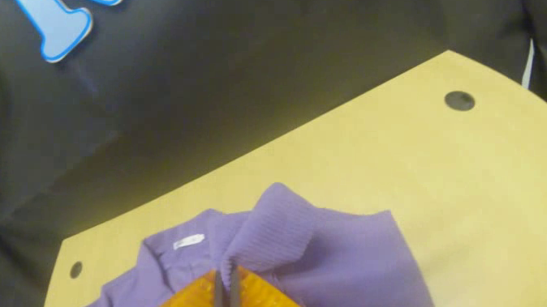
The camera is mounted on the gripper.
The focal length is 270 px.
range to the spot at pixel (439, 201) (millimetres) = 281
farther object (the spot at pixel (240, 143) | the spot at pixel (131, 135)) = spot at pixel (240, 143)
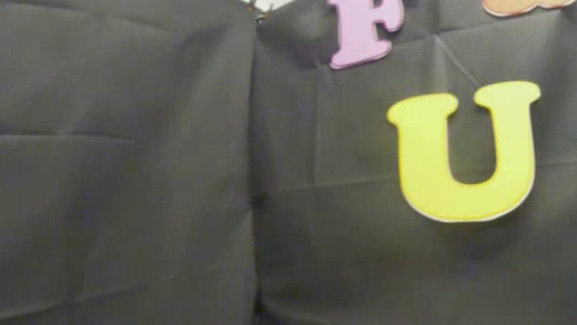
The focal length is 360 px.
range to the spot at pixel (539, 267) (millimetres) = 580
farther object (the spot at pixel (463, 247) | the spot at pixel (264, 0)) = spot at pixel (264, 0)
